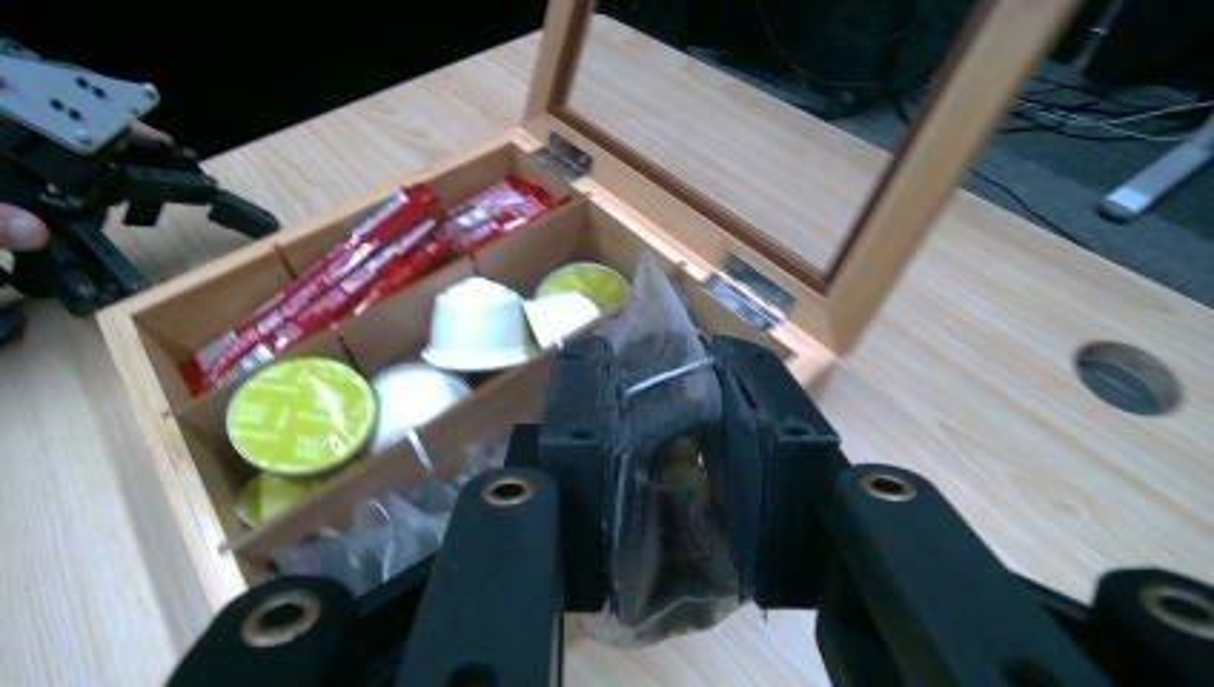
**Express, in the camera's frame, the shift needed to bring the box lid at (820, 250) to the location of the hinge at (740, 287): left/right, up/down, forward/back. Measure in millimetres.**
34 millimeters left, 16 millimeters down, 4 millimeters forward

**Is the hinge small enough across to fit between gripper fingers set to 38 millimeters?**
yes

